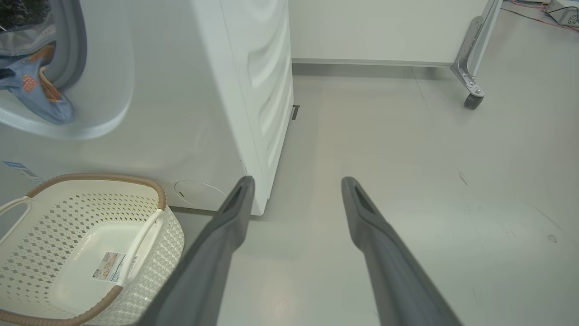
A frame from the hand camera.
<question>am i right that the washing machine at pixel (253, 68) is further from camera than the point at (416, 103)</question>
<answer>No.</answer>
<question>Which sits further from the lens, the point at (353, 47) or the point at (235, 94)?</question>
<answer>The point at (353, 47).</answer>
<question>Checking: how far is the point at (451, 99) from my camera right now?</question>
<answer>72 cm.</answer>
<question>How far from the point at (353, 47) is the washing machine at pixel (253, 68)?</question>
<answer>55 cm.</answer>
<question>Compute the norm of the vector from the point at (95, 70) to the point at (416, 103).</question>
<answer>79 cm.</answer>
<question>How far does the point at (235, 94) sit from the point at (360, 35)?</question>
<answer>62 cm.</answer>
<question>Need depth of the point at (360, 35) from the camera.</question>
<answer>70 cm.</answer>
